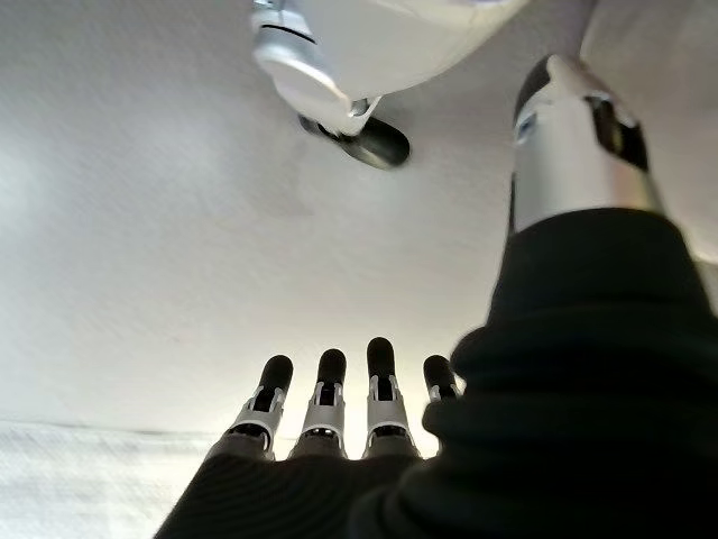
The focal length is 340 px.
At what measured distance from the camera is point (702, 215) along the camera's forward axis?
1.269 ft

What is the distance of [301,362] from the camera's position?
0.596m

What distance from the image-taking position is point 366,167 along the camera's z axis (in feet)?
1.658

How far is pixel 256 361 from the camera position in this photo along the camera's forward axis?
0.594 metres

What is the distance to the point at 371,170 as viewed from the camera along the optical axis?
0.505 meters

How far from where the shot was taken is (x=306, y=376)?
60.1cm

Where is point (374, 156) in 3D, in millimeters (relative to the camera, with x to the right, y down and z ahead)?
(25, -167, 486)

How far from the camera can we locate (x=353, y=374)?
0.595m

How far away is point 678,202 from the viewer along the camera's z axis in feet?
1.317

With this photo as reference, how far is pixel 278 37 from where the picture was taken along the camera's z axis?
328mm
